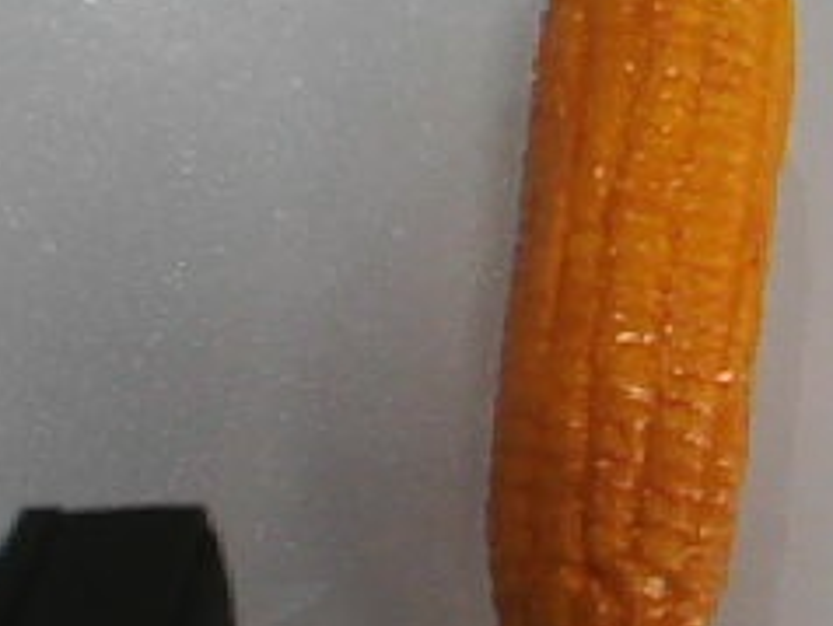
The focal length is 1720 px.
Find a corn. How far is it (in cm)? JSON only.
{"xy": [666, 50], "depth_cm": 27.3}
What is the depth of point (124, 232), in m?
0.297
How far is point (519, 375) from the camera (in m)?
0.260
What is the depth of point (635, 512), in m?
0.248
